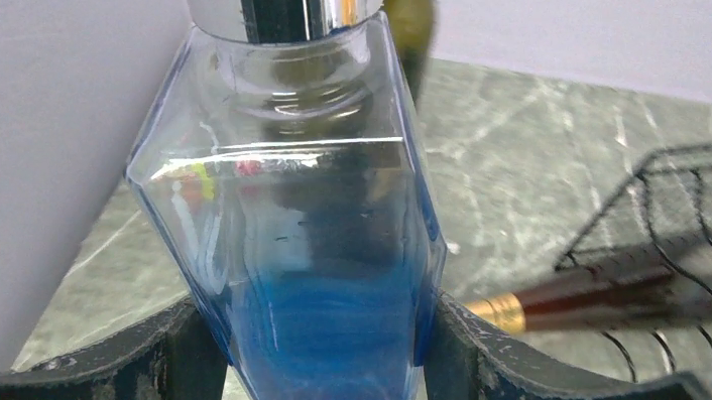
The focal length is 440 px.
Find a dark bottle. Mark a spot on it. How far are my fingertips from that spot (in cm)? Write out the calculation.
Where the fingertips would meet: pixel (328, 287), depth ≈ 14.9 cm
Dark bottle: pixel (628, 291), depth ≈ 31.0 cm
Ahead = object depth - fingertip depth = 31.0 - 14.9 = 16.1 cm
Right of the fingertips ≈ 20.9 cm
Down from the fingertips ≈ 2.2 cm
Total distance = √(ahead² + right² + down²) = √(16.1² + 20.9² + 2.2²) = 26.5 cm
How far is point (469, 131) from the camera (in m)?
0.475
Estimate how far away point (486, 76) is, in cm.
52.6
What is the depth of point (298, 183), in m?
0.069
